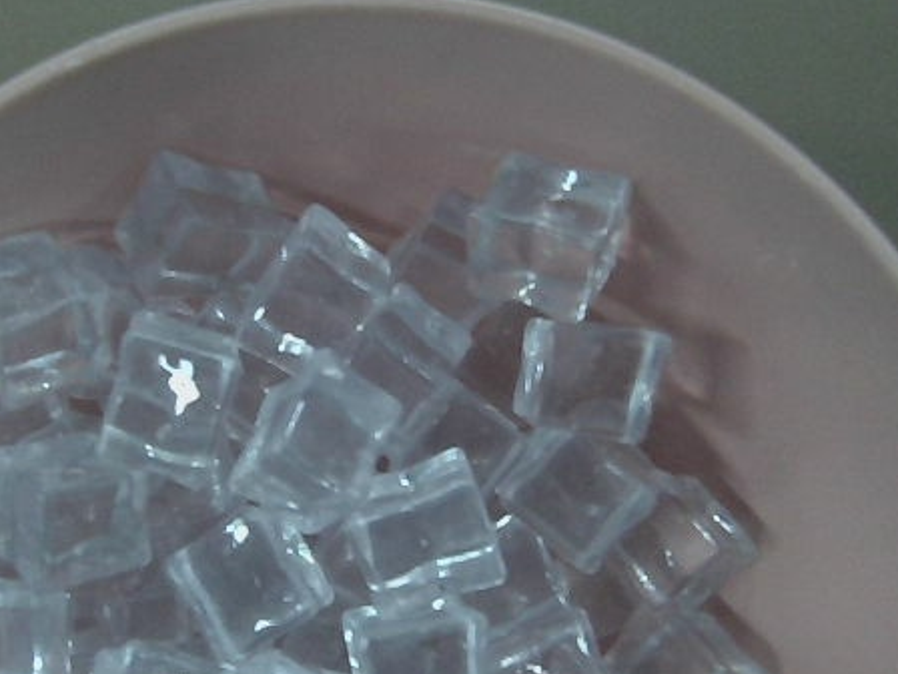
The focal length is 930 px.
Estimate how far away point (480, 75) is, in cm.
15.7
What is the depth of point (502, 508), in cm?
17.7
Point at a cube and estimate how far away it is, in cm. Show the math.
Location: (251, 578)
Endpoints: (194, 613), (308, 546)
Size in the image = √((308 − 194)² + (613 − 546)²) = 132 px
Real size ≈ 2.4 cm
Depth = focal length × real size / size in the image = 930 × 2.4 / 132 = 16.9 cm
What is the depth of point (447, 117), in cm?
16.6
